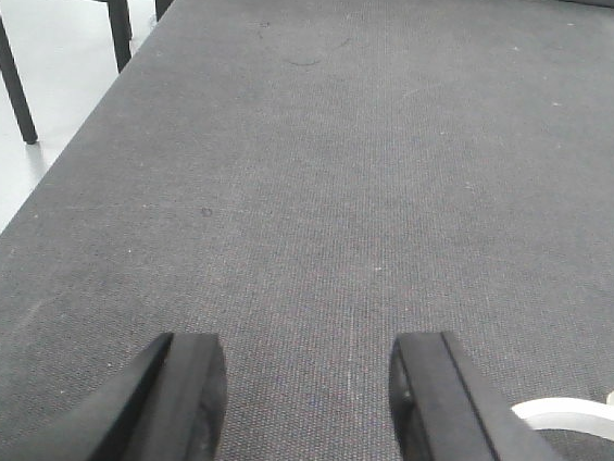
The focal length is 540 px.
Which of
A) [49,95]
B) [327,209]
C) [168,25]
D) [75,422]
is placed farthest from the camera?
[49,95]

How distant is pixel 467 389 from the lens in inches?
3.52

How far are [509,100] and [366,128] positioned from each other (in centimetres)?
16.2

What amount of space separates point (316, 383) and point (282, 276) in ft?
0.250

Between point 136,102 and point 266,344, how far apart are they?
273mm

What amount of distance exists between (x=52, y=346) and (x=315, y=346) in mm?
145

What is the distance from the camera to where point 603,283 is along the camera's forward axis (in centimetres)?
37.5

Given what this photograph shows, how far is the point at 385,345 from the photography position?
1.050 ft

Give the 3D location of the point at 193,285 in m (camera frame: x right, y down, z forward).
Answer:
(-0.070, 0.034, 0.338)

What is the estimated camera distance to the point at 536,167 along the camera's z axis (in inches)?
18.19

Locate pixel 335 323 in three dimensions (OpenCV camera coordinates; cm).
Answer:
(1.6, 5.5, 32.7)

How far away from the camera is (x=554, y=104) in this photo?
543mm

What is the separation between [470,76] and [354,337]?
0.361 m

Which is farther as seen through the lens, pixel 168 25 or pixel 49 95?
pixel 49 95

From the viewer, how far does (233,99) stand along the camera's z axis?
19.43 inches

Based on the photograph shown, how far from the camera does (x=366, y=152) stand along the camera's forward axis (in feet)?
1.488

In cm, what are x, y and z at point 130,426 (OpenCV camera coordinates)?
(-2.6, 2.9, 8.2)

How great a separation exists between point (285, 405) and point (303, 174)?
0.634ft

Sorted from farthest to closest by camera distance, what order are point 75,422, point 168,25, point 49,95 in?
point 49,95 → point 168,25 → point 75,422

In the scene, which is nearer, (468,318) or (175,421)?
(175,421)

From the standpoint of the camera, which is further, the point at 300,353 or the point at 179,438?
the point at 300,353

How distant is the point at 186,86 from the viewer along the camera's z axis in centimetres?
50.3

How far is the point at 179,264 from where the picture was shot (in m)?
0.349
